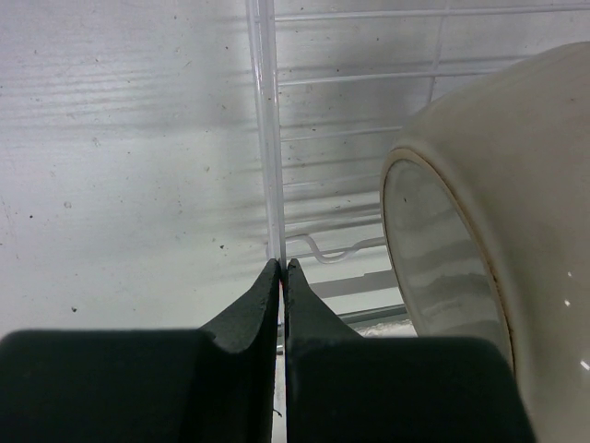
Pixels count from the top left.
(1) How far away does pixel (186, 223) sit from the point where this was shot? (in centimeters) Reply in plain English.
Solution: The range from the camera to pixel (186, 223) is 24.0 cm.
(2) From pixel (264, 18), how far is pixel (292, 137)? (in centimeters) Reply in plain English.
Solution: Pixel (264, 18) and pixel (292, 137) sit about 6.5 cm from each other.
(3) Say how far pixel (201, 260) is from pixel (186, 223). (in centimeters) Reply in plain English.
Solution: The real-world distance between pixel (201, 260) and pixel (186, 223) is approximately 3.5 cm.
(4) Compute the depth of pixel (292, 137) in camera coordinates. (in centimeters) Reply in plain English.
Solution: From where the picture was taken, pixel (292, 137) is about 21.8 cm away.
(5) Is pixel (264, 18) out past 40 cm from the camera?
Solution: no
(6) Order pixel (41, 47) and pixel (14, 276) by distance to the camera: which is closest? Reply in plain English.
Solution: Between pixel (41, 47) and pixel (14, 276), the one closer to the camera is pixel (41, 47).
